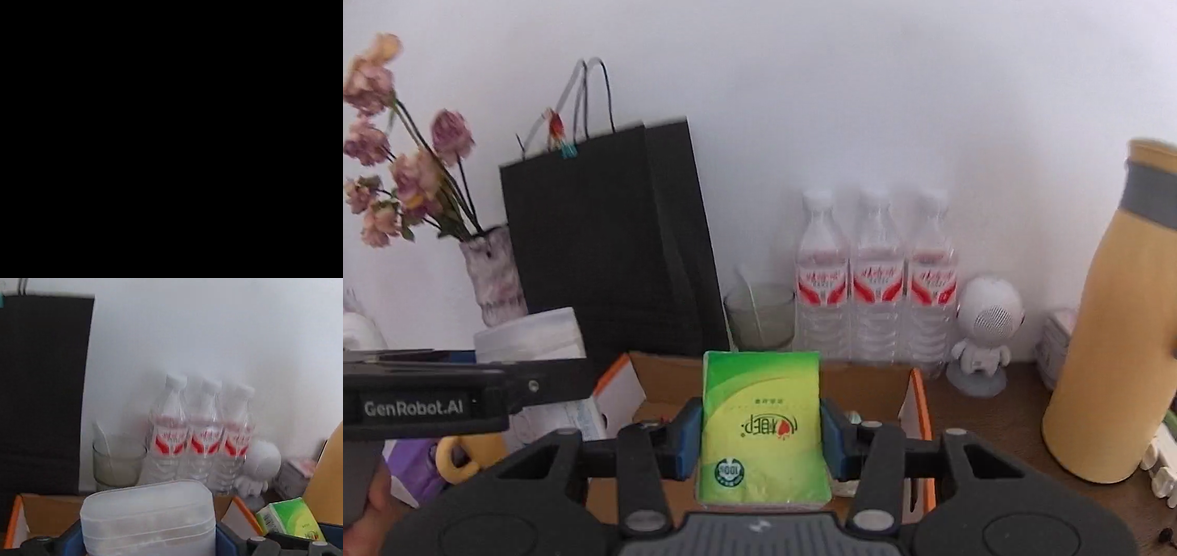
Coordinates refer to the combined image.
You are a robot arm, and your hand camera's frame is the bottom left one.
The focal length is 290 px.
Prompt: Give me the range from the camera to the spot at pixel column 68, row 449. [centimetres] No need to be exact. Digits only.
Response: 33

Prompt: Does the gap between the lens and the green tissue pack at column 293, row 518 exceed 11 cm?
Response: yes

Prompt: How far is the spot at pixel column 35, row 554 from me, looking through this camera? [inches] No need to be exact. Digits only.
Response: 3

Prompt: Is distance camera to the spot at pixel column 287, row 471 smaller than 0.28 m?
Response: no

